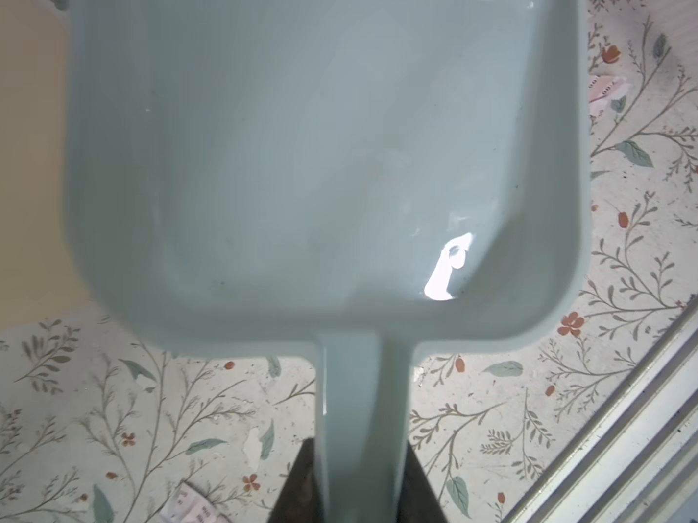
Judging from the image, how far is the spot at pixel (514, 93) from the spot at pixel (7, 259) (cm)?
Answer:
24.0 cm
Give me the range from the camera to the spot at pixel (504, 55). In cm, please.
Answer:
10.5 cm
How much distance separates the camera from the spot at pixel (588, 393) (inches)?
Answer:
9.7 in
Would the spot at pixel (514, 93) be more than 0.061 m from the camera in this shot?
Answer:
Yes
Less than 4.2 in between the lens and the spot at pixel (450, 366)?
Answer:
No
